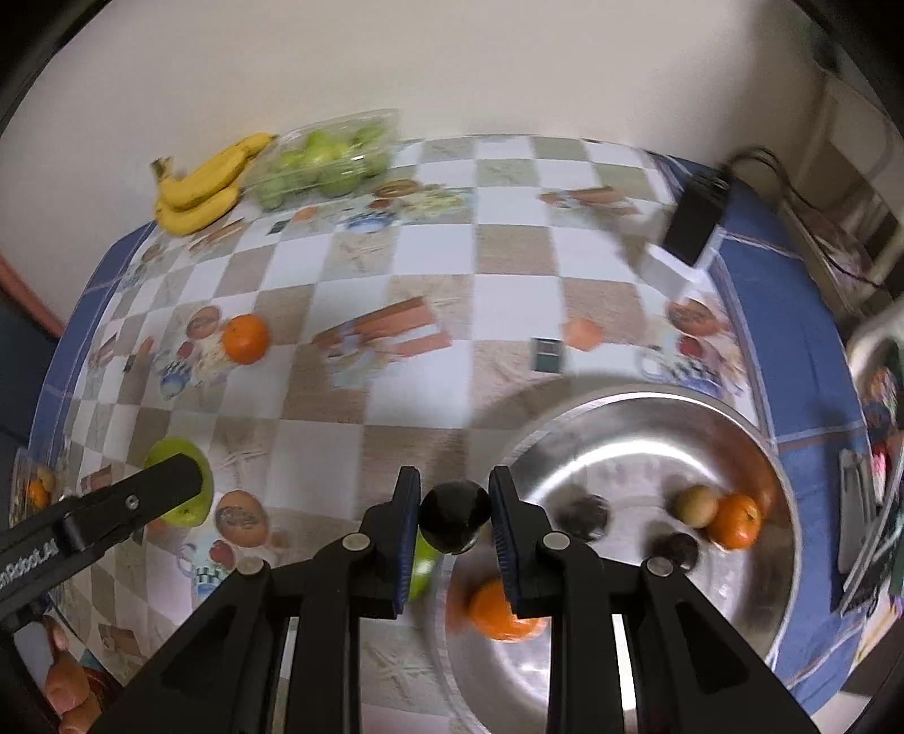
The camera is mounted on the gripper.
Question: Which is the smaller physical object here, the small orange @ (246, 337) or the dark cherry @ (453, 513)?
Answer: The dark cherry.

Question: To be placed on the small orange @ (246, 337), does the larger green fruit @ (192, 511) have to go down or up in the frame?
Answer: Up.

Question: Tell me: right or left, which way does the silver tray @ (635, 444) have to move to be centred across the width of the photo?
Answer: Left.

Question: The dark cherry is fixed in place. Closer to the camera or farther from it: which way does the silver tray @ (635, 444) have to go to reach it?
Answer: Closer.

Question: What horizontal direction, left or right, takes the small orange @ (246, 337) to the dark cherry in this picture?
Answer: Right.

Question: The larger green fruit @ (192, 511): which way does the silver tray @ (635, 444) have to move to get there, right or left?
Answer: Left.

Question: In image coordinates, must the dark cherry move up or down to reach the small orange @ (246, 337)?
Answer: Up.

